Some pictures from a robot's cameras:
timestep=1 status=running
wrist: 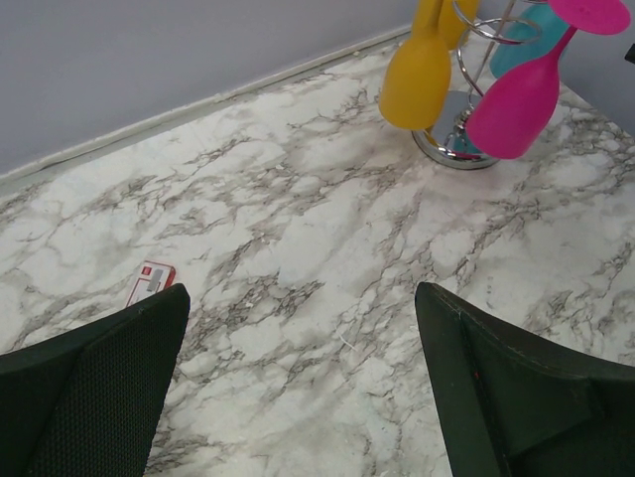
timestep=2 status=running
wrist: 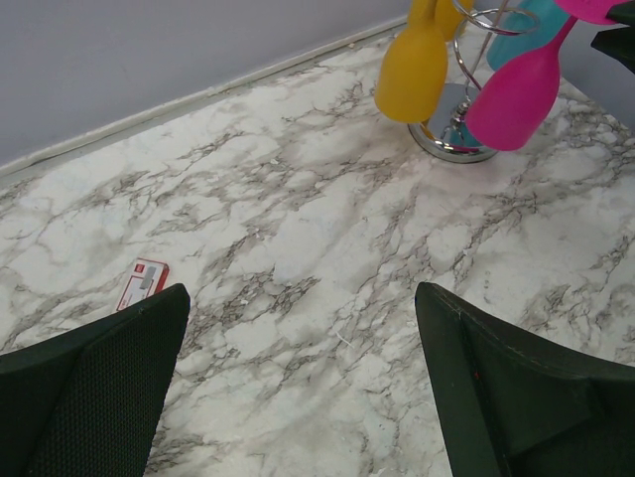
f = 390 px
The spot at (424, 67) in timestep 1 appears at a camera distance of 430 millimetres.
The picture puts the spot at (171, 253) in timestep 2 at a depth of 469 millimetres.
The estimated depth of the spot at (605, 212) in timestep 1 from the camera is 538 millimetres.
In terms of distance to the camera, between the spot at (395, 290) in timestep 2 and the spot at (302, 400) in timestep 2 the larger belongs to the spot at (395, 290) in timestep 2.
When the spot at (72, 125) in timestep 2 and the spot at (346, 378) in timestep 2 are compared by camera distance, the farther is the spot at (72, 125) in timestep 2.
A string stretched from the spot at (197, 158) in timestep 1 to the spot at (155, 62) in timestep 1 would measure 141 millimetres.
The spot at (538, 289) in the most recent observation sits 471 millimetres from the camera.
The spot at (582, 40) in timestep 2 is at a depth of 645 millimetres.
